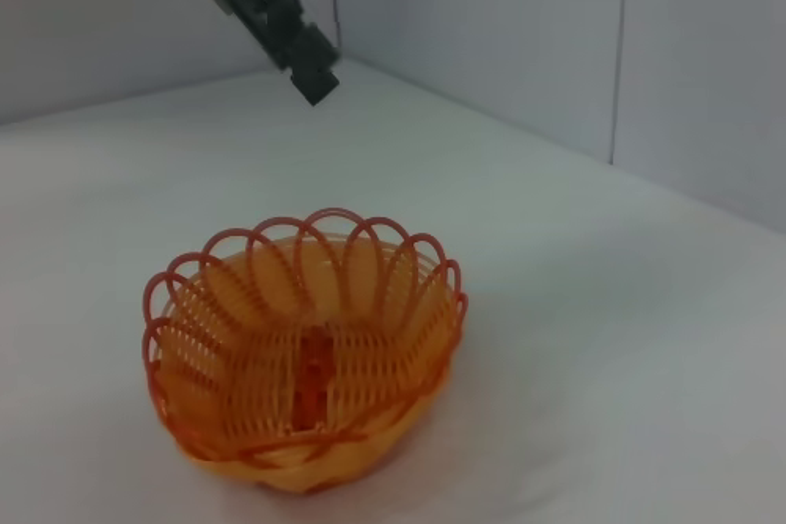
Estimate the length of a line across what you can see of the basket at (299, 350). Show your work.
Physical span ≈ 13.1 cm
Edges: (149, 378), (460, 328)
Apparent span = √((460 − 149)² + (378 − 328)²) = 315 px
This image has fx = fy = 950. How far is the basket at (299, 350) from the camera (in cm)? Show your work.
Depth = focal length × physical span ÷ apparent span = 950 × 13.1 ÷ 315 = 39.5 cm
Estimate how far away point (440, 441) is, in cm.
40.3
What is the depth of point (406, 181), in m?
0.664
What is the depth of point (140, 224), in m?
0.632
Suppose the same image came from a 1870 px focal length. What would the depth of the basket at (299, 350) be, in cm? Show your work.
Depth = focal length × physical span ÷ apparent span = 1870 × 13.1 ÷ 315 = 77.8 cm
